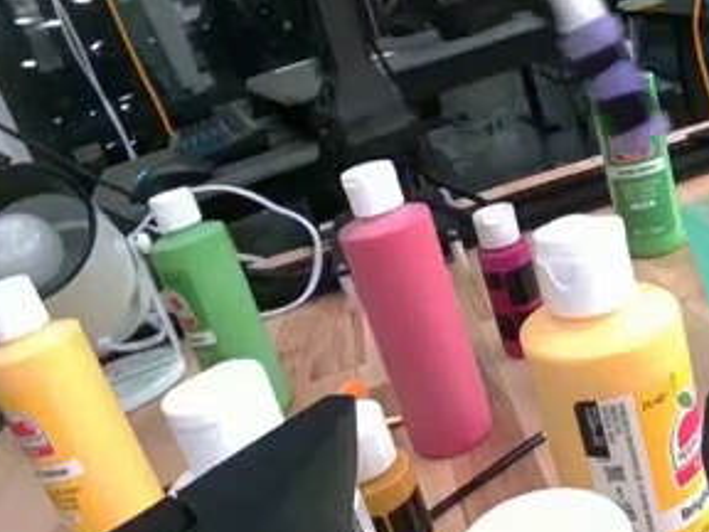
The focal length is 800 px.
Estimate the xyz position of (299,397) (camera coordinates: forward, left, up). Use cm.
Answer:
(57.6, 3.7, -9.4)

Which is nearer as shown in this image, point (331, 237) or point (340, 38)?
point (340, 38)

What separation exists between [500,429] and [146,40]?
3845 mm

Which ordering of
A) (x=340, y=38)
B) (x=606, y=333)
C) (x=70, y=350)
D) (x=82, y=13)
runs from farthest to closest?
(x=82, y=13)
(x=340, y=38)
(x=70, y=350)
(x=606, y=333)

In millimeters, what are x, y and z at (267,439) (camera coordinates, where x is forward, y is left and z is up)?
(89, 9, -19)

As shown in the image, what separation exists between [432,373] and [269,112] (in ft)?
3.22

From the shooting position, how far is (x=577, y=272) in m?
0.22

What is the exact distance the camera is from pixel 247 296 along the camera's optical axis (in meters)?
0.55

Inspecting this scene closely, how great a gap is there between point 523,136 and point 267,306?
377.8cm

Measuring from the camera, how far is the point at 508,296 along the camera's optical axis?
50.1 cm

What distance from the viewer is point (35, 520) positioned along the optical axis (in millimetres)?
537

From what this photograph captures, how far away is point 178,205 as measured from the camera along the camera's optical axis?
0.53 m

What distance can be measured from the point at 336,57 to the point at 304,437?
0.62 meters

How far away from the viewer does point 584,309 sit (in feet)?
0.73

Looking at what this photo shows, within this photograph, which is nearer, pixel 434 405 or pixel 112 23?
pixel 434 405

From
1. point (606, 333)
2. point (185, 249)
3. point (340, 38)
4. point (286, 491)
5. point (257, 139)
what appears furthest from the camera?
point (257, 139)

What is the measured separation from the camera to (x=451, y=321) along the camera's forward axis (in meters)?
0.42

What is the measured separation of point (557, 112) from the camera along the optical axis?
170.00 inches

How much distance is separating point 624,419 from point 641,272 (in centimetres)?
38.4

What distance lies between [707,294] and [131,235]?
468 millimetres

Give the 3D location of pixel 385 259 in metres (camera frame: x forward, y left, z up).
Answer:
(0.400, -0.016, 0.003)

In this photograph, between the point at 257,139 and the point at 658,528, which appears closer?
the point at 658,528

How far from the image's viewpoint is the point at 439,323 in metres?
0.42
